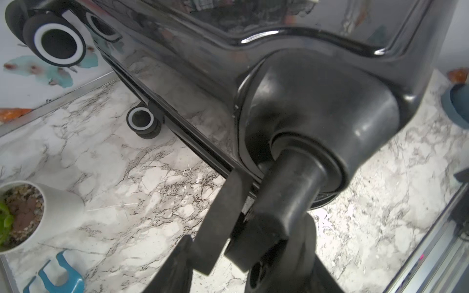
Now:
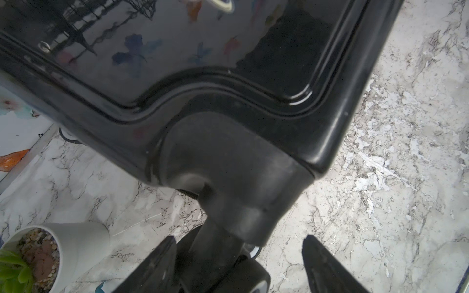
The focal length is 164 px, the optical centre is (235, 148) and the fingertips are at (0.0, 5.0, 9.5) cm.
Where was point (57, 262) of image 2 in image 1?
[37, 219]
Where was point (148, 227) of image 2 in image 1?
[122, 212]
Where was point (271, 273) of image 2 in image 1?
[215, 280]
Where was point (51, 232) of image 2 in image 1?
[41, 191]
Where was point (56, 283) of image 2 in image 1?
[31, 237]
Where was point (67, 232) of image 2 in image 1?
[53, 196]
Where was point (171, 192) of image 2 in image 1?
[153, 187]
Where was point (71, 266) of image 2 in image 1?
[46, 226]
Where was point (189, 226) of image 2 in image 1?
[159, 221]
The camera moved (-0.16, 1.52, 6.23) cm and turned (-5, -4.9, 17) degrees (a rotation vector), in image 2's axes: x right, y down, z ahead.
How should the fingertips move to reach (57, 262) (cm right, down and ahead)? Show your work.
Match in image 1: (37, 219)
Lens distortion: small
Without the rotation = (37, 219) rotated by (5, 4.9, -17) degrees = (98, 243)
Disparity in x = 98 − 57 = 41 px
Pixels from centre = 98 − 235 = -137 px
Depth = (focal length × move right − pixels from centre × move ahead) / disparity = (164 × (-0.16) − (-137) × 6.23) / 41 = (-26.24 − (-853.51)) / 41 = 827.27 / 41 = 20.2 cm
Right of the camera ≈ -22.1 cm
Down from the camera ≈ 13.1 cm
From the fingertips = (right, down, depth) − fingertips = (-22.1, 13.1, 20.2) − (0.0, 5.0, 9.5) = (-22.1, 8.1, 10.7) cm
Would closing now pinch that exact spot? no
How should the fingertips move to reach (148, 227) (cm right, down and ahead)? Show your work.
Match in image 1: (122, 212)
Lens distortion: small, but non-square pixels can throw off triangulation
Depth ≈ 28.4 cm
Right of the camera ≈ -15.2 cm
Down from the camera ≈ 12.9 cm
From the fingertips = (right, down, depth) − fingertips = (-15.2, 12.9, 28.4) − (0.0, 5.0, 9.5) = (-15.2, 7.9, 18.9) cm
Would closing now pinch that exact spot? no
